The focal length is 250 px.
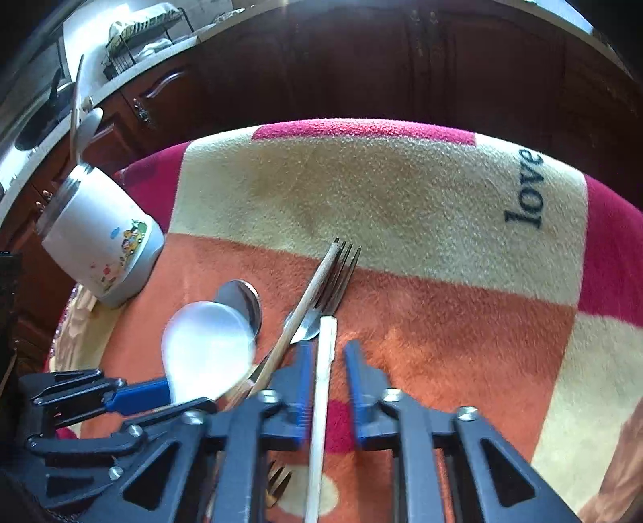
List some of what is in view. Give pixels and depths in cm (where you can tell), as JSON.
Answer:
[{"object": "white spoon", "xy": [207, 351], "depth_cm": 13.1}, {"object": "pale chopstick", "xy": [324, 386], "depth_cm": 11.8}, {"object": "small gold fork", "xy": [277, 482], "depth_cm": 9.8}, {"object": "jar", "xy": [100, 237]}]

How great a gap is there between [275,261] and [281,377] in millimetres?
85

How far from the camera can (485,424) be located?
60 millimetres

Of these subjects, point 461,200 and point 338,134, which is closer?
point 461,200

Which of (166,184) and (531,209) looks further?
(166,184)

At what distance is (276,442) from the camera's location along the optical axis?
68 mm

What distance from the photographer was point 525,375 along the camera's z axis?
0.303 ft

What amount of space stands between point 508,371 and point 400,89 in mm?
812

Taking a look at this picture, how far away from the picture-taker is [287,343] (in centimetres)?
12.3

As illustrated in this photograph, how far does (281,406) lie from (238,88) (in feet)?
3.615

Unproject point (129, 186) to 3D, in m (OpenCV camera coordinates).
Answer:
(-0.294, -0.151, 0.266)

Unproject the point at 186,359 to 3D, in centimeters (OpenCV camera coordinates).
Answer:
(-8.2, 4.4, 12.7)

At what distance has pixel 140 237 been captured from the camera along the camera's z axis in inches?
7.20

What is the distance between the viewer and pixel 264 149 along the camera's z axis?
16.3cm

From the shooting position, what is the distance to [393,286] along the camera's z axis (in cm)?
13.3

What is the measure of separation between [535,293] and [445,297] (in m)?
0.055

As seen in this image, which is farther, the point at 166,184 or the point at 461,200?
the point at 166,184

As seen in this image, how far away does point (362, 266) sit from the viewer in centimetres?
14.2
